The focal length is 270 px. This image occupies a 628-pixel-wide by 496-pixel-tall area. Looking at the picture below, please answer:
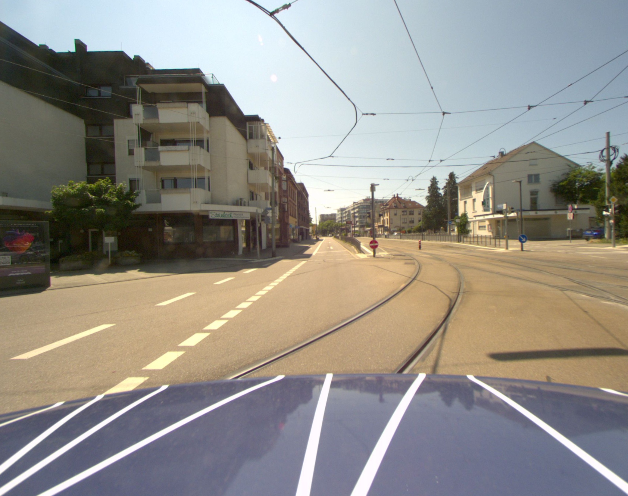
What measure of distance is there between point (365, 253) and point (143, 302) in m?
14.9

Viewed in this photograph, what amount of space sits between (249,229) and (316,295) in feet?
61.8

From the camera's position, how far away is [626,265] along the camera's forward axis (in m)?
9.57

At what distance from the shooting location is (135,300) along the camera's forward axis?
8.35 metres

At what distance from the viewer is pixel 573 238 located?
89.4ft

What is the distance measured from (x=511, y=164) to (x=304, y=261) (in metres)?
38.2

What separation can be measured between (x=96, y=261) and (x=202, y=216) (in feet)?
21.9

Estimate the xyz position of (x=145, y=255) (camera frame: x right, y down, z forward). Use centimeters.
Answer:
(-1189, 50, 2030)

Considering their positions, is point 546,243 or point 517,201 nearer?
point 546,243

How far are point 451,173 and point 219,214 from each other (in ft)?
219

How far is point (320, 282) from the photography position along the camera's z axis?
9.97 metres

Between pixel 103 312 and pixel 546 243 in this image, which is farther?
pixel 546 243

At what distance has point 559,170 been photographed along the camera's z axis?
36.5 m

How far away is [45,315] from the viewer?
275 inches

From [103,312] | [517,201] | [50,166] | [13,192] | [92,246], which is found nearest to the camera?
[103,312]

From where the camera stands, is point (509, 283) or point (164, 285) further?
point (164, 285)

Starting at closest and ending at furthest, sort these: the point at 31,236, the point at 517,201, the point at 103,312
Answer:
the point at 103,312
the point at 31,236
the point at 517,201

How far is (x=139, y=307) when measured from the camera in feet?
24.1

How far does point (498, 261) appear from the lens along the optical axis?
40.2ft

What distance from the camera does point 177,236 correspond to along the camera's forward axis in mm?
20208

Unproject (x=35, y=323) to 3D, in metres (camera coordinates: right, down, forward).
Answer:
(-6.02, 1.62, 6.39)

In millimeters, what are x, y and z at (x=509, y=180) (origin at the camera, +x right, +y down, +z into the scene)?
(28805, -9874, 38310)

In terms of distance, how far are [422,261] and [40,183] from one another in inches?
886
